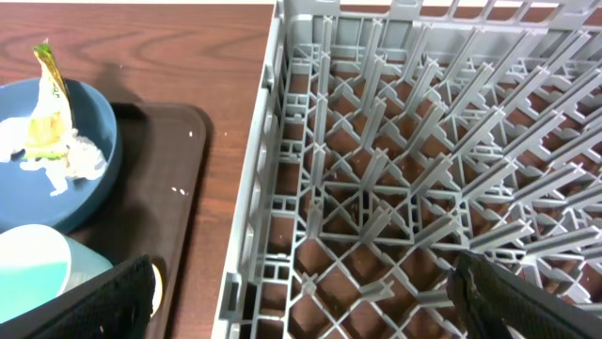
Q: The gripper must shift which way to line up with the dark brown tray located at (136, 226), left or right?
A. left
B. right
A: A
Q: Compute the distance along the gripper's forward axis from the finger tips to the grey rack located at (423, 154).
A. 47.4 cm
B. 25.2 cm
A: B
Q: In the direction the gripper is pointing, how far off is the dark brown tray?
A. 12.2 cm
B. 4.9 cm
C. 7.7 cm
D. 19.3 cm
A: D
